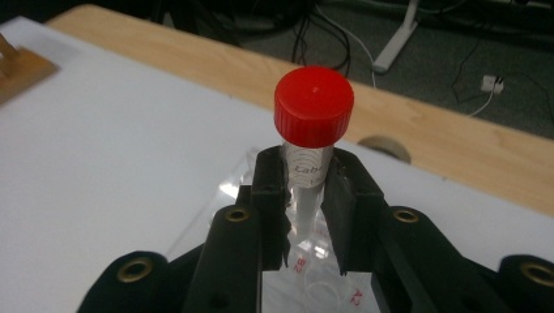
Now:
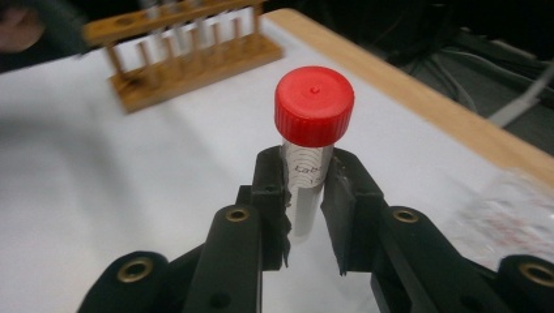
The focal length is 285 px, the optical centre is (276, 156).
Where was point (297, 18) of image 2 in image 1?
[98, 14]
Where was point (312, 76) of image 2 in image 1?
moved
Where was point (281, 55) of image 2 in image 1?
[56, 68]
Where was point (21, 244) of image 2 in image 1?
out of view
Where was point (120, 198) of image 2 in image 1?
out of view
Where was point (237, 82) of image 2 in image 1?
out of view
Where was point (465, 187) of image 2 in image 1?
hidden
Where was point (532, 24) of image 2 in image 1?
out of view
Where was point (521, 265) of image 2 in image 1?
on the gripper
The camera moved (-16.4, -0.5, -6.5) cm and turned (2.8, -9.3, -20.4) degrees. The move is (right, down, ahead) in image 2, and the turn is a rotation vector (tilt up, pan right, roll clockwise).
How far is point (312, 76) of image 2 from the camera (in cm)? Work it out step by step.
Same point in image 1: it moved, so can't triangulate
Depth by eye ≈ 7.6 cm
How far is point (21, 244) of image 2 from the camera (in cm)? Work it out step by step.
Same point in image 1: out of view, so can't triangulate
Depth by eye ≈ 23.9 cm
